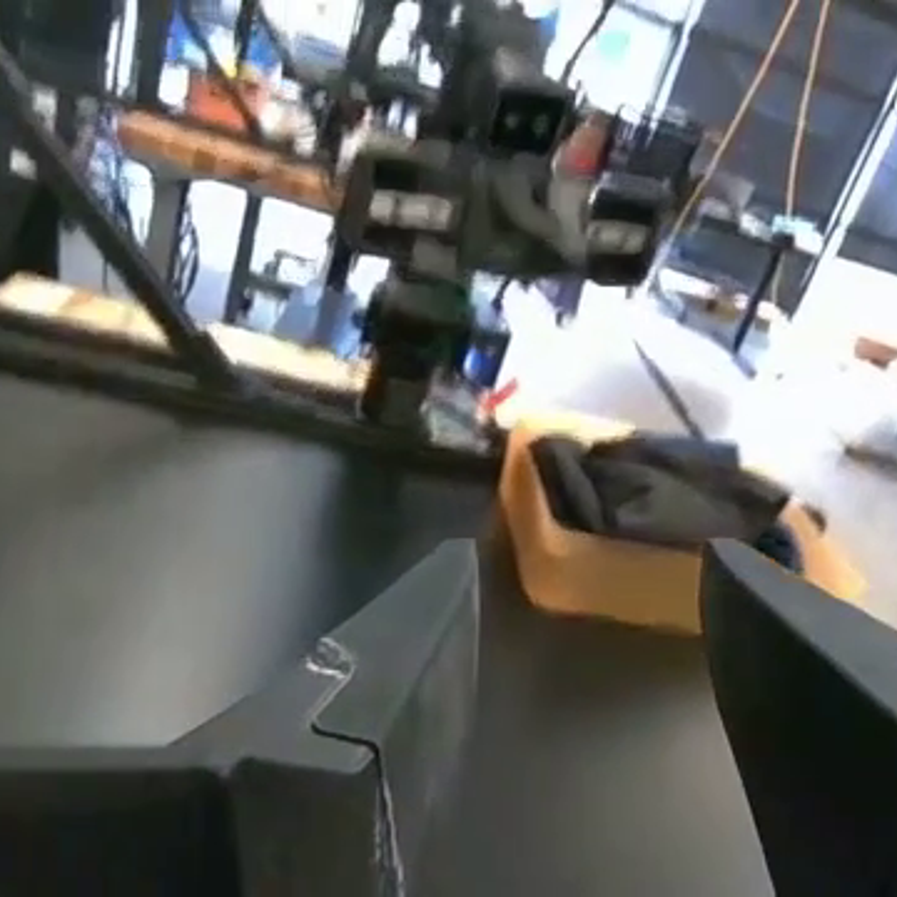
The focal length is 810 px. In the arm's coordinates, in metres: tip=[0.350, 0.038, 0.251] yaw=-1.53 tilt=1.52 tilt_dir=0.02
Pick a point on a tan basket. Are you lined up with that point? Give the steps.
Tan basket: pixel (609, 571)
Spot straight below the gripper: below the image
Error right in the image ~ 0.112 m
Error up in the image ~ 0.371 m
Image right, in the arm's axes = (cos(yaw), sin(yaw)) = (cos(-1.53), sin(-1.53)) = (0.041, -0.999)
Image up, in the arm's axes = (-sin(yaw), cos(yaw)) = (0.999, 0.041)
Move = error right * image right + error up * image up = 0.112 * (0.041, -0.999) + 0.371 * (0.999, 0.041) = (0.375, -0.097) m
Target = tip + move = (0.350, 0.038) + (0.375, -0.097) = (0.725, -0.059) m
Length of the move = sqrt(0.375**2 + (-0.097)**2) = 0.387 m
Lined up (within 0.02 m)? 0.387 >= 0.02, so no
